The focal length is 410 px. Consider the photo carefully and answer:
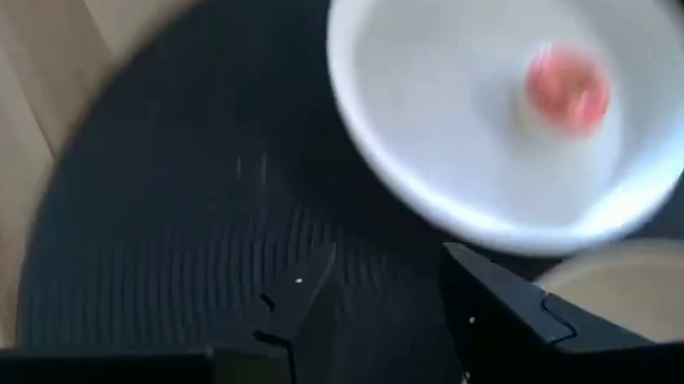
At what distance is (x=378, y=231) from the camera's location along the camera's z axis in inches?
7.64

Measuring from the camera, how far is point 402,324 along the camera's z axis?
184 millimetres

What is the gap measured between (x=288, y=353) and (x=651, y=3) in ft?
0.891

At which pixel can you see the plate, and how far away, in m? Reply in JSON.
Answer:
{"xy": [501, 174], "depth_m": 0.193}

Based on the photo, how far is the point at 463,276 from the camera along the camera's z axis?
0.087 m

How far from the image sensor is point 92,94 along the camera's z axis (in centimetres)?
20.1

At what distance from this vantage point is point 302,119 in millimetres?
206

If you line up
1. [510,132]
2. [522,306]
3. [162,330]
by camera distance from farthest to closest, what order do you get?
[510,132]
[162,330]
[522,306]

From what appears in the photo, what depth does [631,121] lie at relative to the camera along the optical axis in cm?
20.9

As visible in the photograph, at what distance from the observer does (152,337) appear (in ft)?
0.576

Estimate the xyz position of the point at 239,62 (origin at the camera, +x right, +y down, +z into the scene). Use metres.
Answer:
(-0.052, -0.067, 0.211)

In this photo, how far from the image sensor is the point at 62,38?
0.683ft

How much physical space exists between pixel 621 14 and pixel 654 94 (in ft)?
0.155

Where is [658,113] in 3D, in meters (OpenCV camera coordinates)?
(0.166, -0.042, 0.209)

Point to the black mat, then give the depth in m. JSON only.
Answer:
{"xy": [161, 250], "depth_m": 0.185}

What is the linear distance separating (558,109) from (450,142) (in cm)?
5.8

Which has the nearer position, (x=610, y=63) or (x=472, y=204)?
(x=472, y=204)

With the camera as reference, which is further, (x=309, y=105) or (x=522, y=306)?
(x=309, y=105)

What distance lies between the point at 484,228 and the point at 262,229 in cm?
10.0
